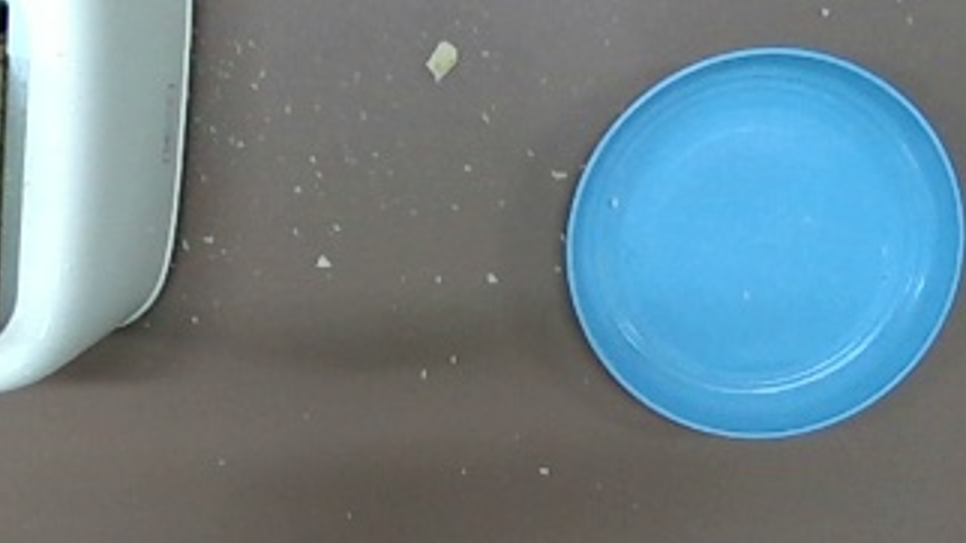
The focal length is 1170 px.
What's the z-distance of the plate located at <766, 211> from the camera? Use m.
Its depth is about 0.594 m.
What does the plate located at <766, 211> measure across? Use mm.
Roughly 197 mm.
